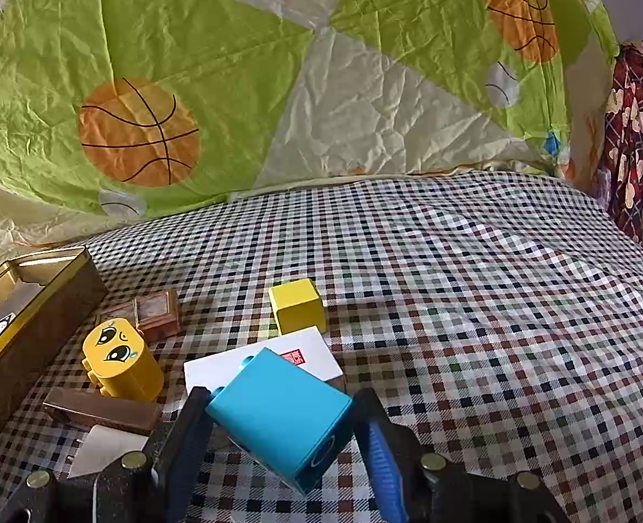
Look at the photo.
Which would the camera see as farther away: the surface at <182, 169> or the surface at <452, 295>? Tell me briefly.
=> The surface at <182, 169>, I'd say.
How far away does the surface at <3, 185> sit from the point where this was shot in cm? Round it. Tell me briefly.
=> 33 centimeters.
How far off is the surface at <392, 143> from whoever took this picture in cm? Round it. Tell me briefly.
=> Depth: 41 centimeters.
